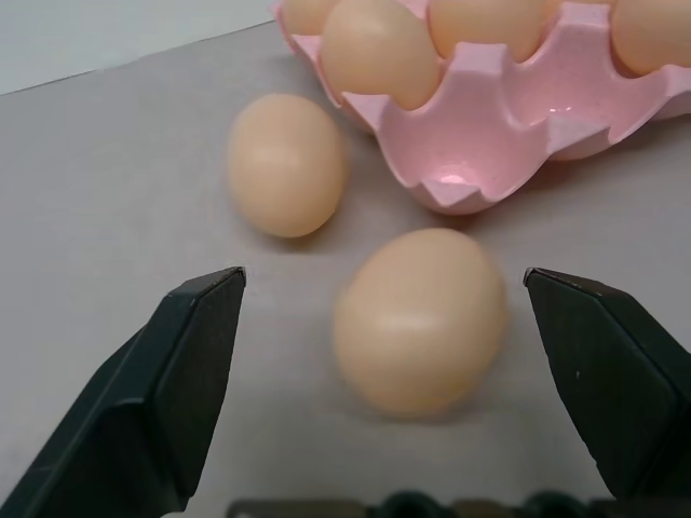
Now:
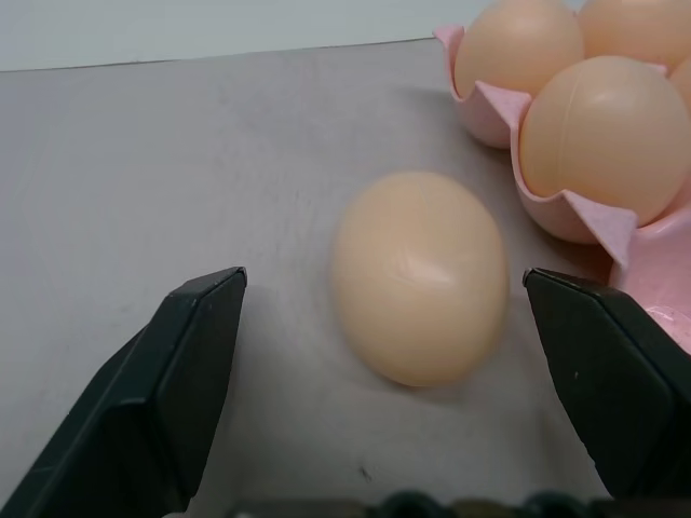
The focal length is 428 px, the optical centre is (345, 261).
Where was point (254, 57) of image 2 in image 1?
[151, 62]
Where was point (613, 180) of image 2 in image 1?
[380, 79]
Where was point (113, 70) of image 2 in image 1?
[40, 94]
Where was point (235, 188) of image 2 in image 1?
[143, 155]
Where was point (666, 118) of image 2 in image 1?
[406, 29]
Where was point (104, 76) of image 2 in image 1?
[33, 99]
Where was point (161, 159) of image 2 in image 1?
[85, 148]
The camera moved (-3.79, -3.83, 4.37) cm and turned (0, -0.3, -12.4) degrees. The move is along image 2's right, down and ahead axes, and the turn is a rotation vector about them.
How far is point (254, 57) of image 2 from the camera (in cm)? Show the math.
Same point in image 1: (151, 62)
Lens distortion: small
Corrected for the turn = (151, 62) rotated by (0, 0.3, 12.4) degrees = (201, 26)
Shift in x = 201 - 254 = -53 px
Pixels from centre = 201 - 345 = -144 px
Depth = (focal length × move right - pixels from centre × move ahead) / shift = (428 × (-3.79) - (-144) × 4.37) / (-53) = (-1622.12 - (-629.28)) / (-53) = -992.84 / (-53) = 18.7 cm
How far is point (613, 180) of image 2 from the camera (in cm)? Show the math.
Same point in image 1: (380, 79)
Lens distortion: small
Corrected for the turn = (380, 79) rotated by (0, 0.3, 12.4) degrees = (421, 91)
Shift in x = 421 - 613 = -192 px
Pixels from centre = 421 - 345 = 76 px
Depth = (focal length × move right - pixels from centre × move ahead) / shift = (428 × (-3.79) - 76 × 4.37) / (-192) = (-1622.12 - 332.12) / (-192) = -1954.24 / (-192) = 10.2 cm
